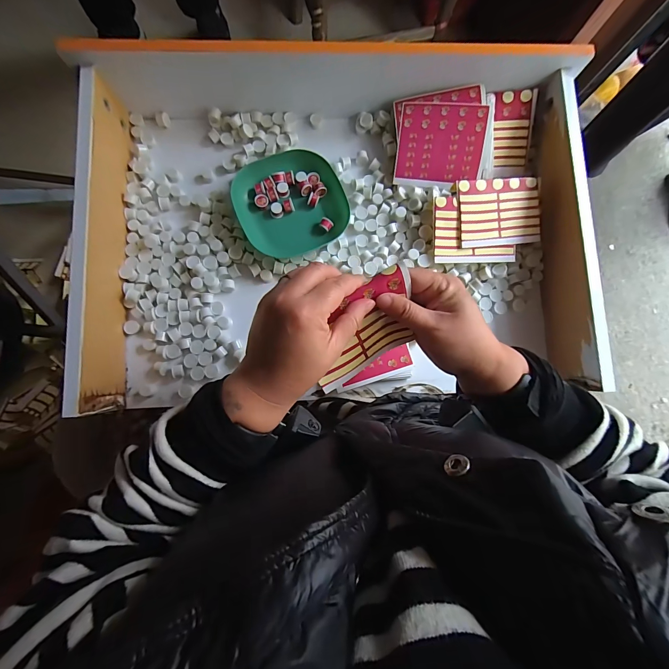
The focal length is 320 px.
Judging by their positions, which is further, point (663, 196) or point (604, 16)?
point (663, 196)

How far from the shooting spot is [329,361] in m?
0.255

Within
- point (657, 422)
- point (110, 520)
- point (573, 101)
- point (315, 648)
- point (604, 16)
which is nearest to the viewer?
point (315, 648)

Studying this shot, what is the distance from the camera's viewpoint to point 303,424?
0.923 feet

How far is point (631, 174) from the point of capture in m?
1.091

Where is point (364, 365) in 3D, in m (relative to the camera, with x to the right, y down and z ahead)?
(0.030, 0.030, 0.320)

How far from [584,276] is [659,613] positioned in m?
0.361

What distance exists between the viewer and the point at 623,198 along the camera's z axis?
42.49 inches

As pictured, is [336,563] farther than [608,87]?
No

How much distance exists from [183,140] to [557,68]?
0.491 m

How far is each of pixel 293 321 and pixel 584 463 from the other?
10.36 inches

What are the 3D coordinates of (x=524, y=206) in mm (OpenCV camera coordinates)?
(244, -165, 418)

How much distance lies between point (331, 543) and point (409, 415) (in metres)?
0.248

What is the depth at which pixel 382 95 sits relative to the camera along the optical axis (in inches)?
17.73

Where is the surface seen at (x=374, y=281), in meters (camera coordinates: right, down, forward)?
(0.034, -0.044, 0.274)

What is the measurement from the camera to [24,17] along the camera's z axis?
1.375m

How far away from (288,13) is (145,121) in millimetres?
864

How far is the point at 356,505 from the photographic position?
169 millimetres

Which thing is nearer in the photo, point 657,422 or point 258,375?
point 258,375

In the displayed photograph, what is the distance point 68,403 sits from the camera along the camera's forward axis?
1.064 ft

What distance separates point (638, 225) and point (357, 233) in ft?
3.846

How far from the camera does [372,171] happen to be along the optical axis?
0.451 m

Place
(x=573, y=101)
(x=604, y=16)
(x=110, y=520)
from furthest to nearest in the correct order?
1. (x=604, y=16)
2. (x=573, y=101)
3. (x=110, y=520)
